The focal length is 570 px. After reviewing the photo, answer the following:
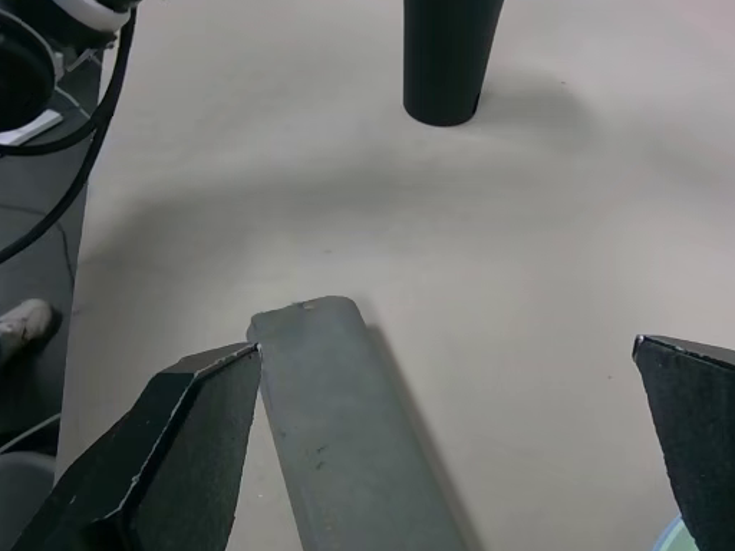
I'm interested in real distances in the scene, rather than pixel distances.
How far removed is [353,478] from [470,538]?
5.7 centimetres

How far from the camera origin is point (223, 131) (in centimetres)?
44.3

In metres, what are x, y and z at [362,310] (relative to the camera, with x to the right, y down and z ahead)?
(-0.003, 0.020, 0.324)

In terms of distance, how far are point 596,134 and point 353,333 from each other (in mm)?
287

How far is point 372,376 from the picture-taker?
26.8 centimetres

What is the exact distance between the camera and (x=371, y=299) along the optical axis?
329 millimetres

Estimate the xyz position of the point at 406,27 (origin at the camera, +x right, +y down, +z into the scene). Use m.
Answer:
(0.029, -0.180, 0.418)

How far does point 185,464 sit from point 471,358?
247 millimetres

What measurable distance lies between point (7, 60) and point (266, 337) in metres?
0.168

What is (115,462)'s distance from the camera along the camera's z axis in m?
0.063

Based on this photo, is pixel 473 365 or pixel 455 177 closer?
pixel 473 365

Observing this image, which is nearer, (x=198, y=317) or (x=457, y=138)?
(x=198, y=317)

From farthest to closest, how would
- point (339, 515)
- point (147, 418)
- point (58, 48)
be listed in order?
point (58, 48)
point (339, 515)
point (147, 418)

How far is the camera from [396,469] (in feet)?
0.778

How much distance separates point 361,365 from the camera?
0.893 ft

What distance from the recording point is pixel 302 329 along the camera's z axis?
0.288 m

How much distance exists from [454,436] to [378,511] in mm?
61

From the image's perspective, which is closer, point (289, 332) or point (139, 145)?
point (289, 332)

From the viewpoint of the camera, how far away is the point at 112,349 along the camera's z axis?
0.308m

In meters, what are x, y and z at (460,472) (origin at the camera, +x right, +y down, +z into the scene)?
(0.043, 0.092, 0.257)

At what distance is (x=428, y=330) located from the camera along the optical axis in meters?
0.314

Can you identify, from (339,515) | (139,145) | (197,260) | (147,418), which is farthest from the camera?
(139,145)

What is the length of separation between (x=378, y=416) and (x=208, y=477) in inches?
7.22
